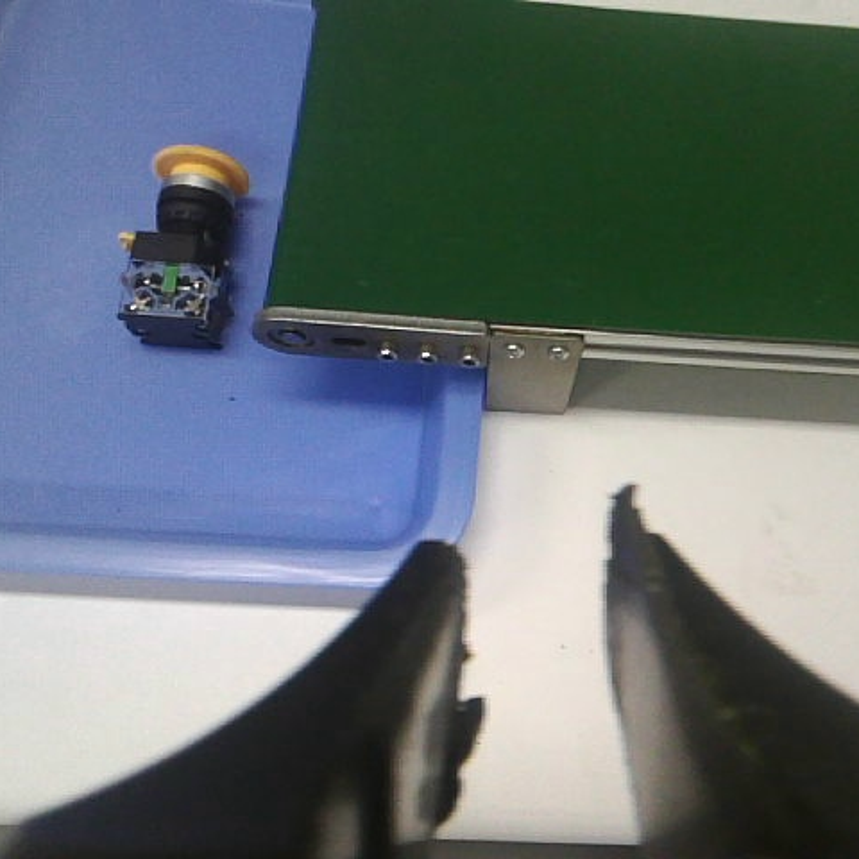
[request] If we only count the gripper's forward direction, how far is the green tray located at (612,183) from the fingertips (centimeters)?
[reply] 23.1 centimeters
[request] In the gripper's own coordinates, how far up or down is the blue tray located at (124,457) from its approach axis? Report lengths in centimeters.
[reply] 7.0 centimeters down
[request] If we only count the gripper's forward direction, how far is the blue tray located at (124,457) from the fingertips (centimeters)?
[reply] 21.5 centimeters
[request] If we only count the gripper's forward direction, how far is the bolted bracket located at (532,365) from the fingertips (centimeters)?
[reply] 20.3 centimeters
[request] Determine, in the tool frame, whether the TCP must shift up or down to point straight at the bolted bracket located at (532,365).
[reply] down
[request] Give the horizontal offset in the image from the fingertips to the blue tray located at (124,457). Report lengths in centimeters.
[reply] 15.4 centimeters to the left
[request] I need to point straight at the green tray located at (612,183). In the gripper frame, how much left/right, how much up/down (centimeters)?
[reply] 3.2 centimeters to the right; 3.1 centimeters up
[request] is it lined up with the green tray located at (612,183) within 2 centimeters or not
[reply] no
